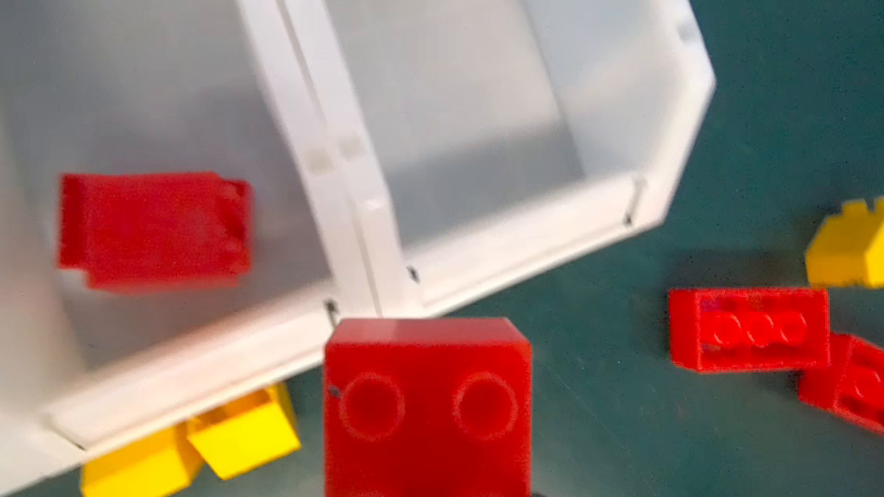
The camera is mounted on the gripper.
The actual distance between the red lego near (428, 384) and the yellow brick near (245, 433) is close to 13.4 cm.
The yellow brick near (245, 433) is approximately 3.4 cm in width.
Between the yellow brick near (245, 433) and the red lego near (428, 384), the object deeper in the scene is the yellow brick.
